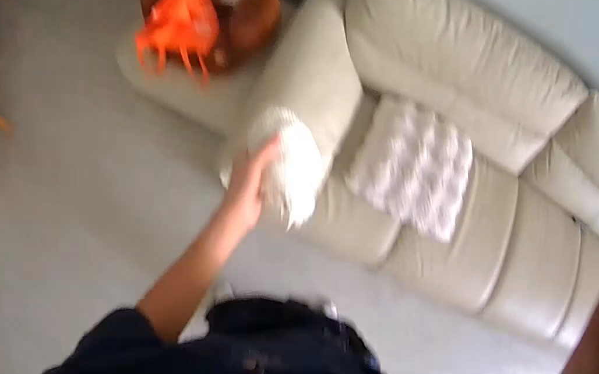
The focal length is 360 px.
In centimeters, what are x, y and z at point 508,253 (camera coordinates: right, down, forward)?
(90.0, 28.1, 131.8)

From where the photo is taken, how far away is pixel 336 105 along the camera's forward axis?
48.75 inches

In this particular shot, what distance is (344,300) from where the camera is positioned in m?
1.41

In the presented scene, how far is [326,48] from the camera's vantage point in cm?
123.7

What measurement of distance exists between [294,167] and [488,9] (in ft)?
3.36

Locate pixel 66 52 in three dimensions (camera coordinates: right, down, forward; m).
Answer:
(-1.277, -0.763, 1.594)

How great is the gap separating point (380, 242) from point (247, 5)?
985 mm

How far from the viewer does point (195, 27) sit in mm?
1174

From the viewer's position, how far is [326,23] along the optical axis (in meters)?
1.22

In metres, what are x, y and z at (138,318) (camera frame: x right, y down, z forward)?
(-0.170, 0.146, 0.344)

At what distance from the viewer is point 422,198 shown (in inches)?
47.26

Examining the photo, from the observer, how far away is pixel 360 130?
4.225ft

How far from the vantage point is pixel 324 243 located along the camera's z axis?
1.31 meters

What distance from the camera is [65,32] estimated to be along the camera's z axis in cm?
159.2

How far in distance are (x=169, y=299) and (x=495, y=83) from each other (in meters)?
1.29

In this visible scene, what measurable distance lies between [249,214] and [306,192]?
0.11 metres

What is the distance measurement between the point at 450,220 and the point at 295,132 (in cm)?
89.0
